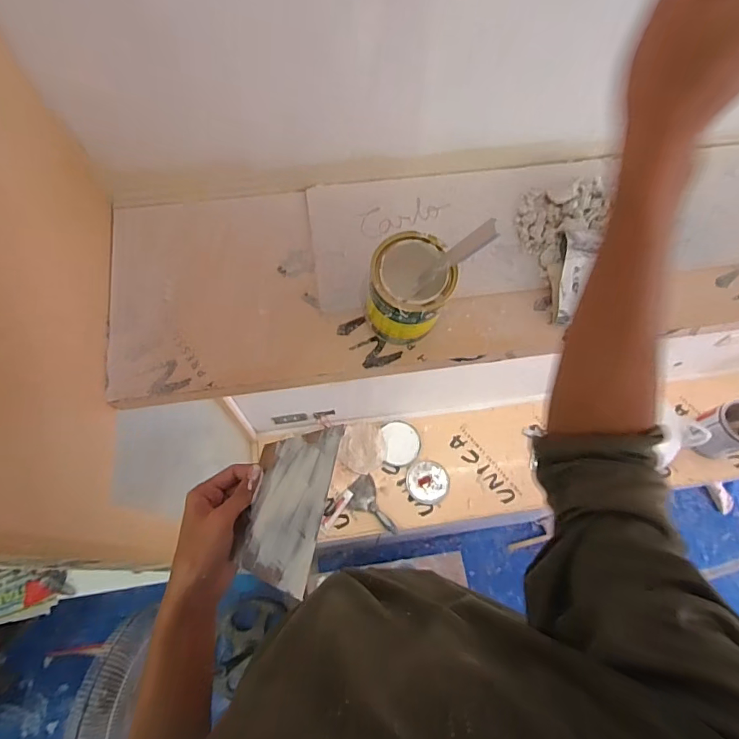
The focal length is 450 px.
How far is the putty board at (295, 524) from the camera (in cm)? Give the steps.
Opposite edges: (336, 425), (294, 599)
Actual span ≈ 16.2 cm
Apparent span = sqrt((336 - 294)^2 + (599 - 425)^2) = 179 px
Distance from the camera = focal length * actual span / apparent span = 450 * 16.2 / 179 = 40.7 cm
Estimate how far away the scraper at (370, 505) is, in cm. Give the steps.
Opposite edges: (364, 474), (393, 534)
Actual span ≈ 23.5 cm
Apparent span = sqrt((393 - 364)^2 + (534 - 474)^2) = 67 px
Distance from the camera = focal length * actual span / apparent span = 450 * 23.5 / 67 = 157.8 cm
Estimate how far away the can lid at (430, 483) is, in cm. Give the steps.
Opposite edges: (428, 460), (428, 505)
Actual span ≈ 16.1 cm
Apparent span = 505 - 460 = 45 px
Distance from the camera = focal length * actual span / apparent span = 450 * 16.1 / 45 = 161.0 cm
